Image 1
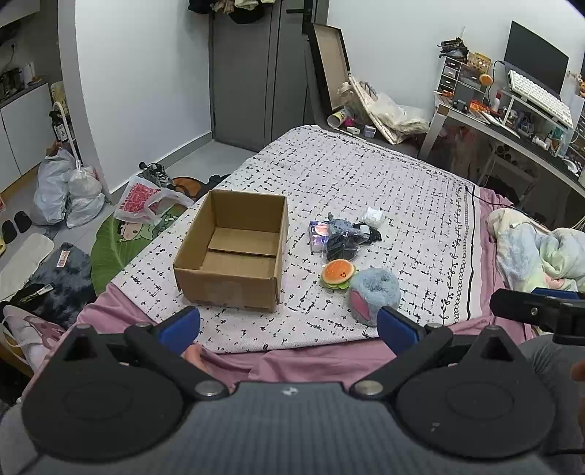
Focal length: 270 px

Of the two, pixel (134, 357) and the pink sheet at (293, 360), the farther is the pink sheet at (293, 360).
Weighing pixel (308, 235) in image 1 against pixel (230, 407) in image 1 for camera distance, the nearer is pixel (230, 407) in image 1.
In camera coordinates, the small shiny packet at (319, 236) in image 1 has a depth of 537 mm.
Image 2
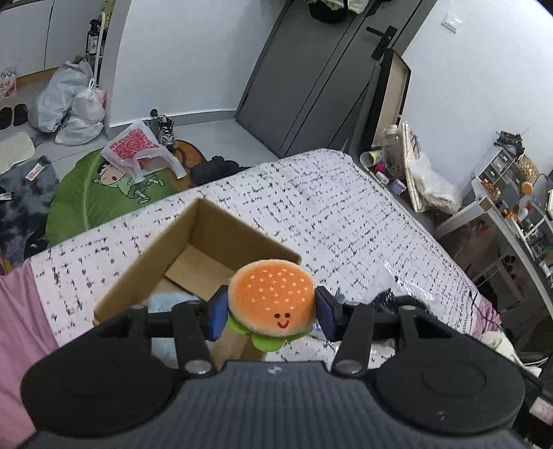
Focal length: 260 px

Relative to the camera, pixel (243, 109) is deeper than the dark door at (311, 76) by 382 mm.
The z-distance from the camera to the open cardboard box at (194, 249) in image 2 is 364 mm.
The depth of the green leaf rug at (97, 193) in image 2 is 840 mm.
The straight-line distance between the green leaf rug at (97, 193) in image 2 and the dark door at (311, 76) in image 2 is 1223 mm.
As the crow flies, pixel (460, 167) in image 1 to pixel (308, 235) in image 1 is 950 mm.
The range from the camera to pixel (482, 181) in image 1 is 1021 mm.
